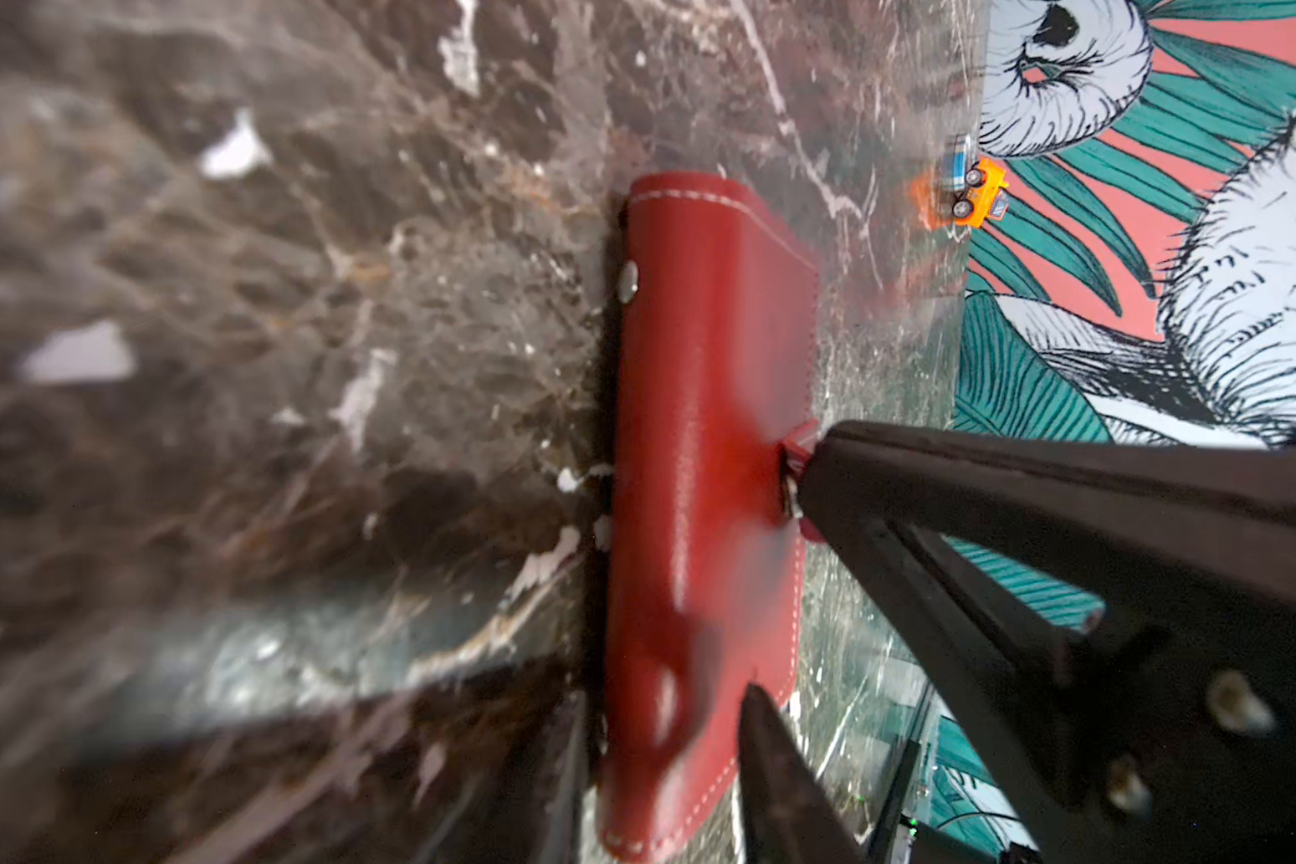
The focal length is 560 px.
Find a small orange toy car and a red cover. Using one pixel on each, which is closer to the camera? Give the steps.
Small orange toy car: at (980, 197), depth ~ 42.4 cm
Red cover: at (718, 323), depth ~ 9.4 cm
Depths: 9.4 < 42.4
Closer: red cover
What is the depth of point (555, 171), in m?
0.085
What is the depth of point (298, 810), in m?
0.061
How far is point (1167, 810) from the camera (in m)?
0.080
